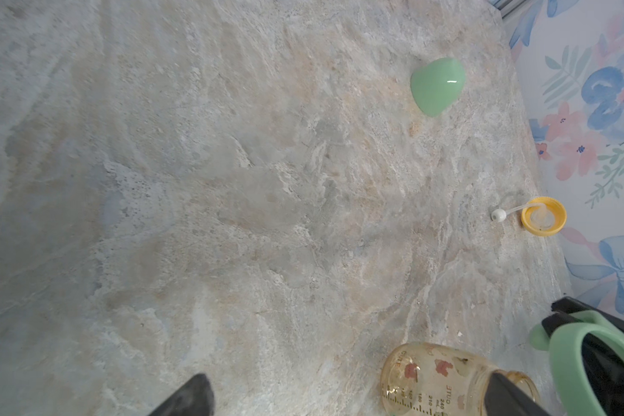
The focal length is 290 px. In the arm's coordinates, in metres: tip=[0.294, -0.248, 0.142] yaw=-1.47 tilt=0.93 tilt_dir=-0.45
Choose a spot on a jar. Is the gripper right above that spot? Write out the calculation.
Jar: pixel (434, 383)
Spot straight below the gripper: (243, 347)
Offset right in the picture: about 0.115 m
Offset up in the picture: about -0.025 m
Picture right, in the arm's axes = (cos(yaw), sin(yaw)) = (cos(-1.47), sin(-1.47)) = (0.101, -0.995)
Picture up, in the arm's axes = (-sin(yaw), cos(yaw)) = (0.995, 0.101)
Move = offset right * picture right + offset up * picture up = 0.115 * (0.101, -0.995) + (-0.025) * (0.995, 0.101) = (-0.013, -0.117) m
New position = tip + move = (0.294, -0.248) + (-0.013, -0.117) = (0.281, -0.365) m
Length of the move = sqrt((-0.013)^2 + (-0.117)^2) = 0.118 m
Lined up (within 0.02 m)? 0.118 >= 0.02, so no
